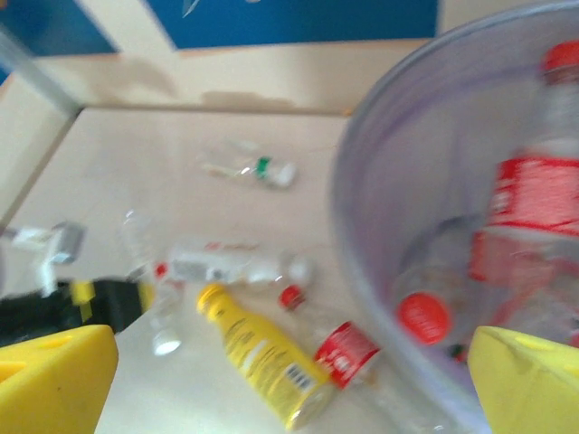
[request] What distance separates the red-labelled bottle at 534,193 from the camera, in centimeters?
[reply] Approx. 21.6 cm.
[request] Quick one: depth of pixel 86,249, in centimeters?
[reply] Approx. 62.9 cm.
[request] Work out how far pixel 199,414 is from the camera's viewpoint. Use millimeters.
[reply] Approx. 445 mm.
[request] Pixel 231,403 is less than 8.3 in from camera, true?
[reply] No.
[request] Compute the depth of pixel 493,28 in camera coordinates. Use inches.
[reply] Approx. 9.7 in.
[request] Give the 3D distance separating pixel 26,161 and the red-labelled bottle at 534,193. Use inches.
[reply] Approx. 37.0 in.
